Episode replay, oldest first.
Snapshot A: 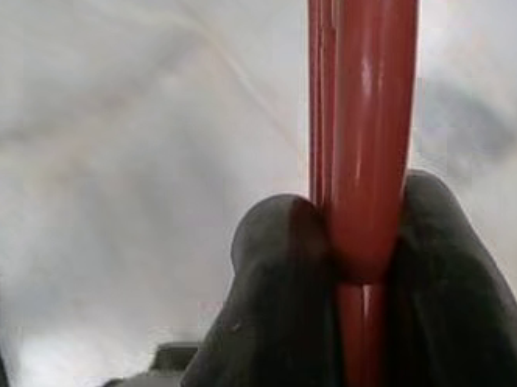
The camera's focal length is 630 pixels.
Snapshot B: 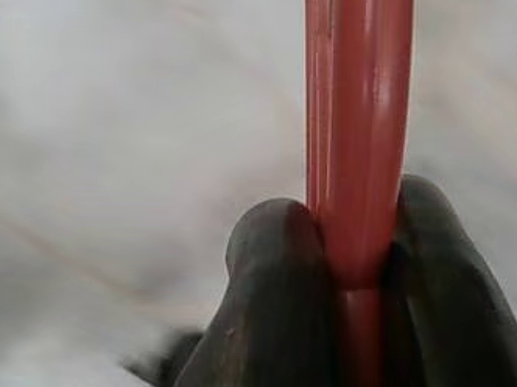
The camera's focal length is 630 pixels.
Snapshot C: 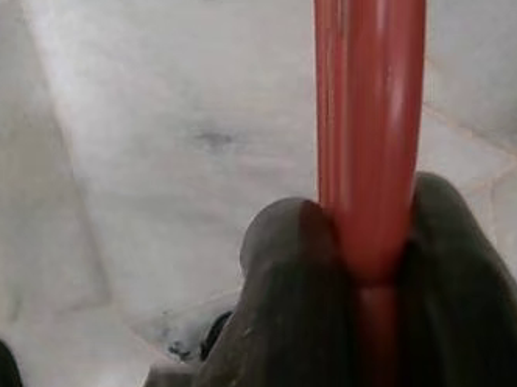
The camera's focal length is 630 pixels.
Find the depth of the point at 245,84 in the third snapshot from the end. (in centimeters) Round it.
about 65 cm
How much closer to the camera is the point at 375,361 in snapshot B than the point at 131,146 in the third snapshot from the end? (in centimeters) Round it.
58 cm
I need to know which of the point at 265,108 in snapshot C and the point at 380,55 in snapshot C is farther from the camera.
the point at 265,108 in snapshot C
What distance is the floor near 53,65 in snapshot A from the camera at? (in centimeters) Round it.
about 66 cm
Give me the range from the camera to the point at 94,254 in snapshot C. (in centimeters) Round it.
about 63 cm
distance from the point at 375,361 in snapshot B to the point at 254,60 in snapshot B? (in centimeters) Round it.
about 56 cm
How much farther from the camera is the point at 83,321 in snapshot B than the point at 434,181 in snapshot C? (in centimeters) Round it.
52 cm
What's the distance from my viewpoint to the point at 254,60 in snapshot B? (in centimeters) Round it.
about 61 cm
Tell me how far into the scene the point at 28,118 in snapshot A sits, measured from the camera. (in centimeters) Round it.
about 65 cm
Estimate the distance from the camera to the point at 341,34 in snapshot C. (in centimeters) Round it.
about 7 cm
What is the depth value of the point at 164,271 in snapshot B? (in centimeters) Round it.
about 61 cm
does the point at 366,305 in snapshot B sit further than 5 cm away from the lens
yes
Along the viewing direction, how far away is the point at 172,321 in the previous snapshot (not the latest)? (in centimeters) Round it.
about 61 cm
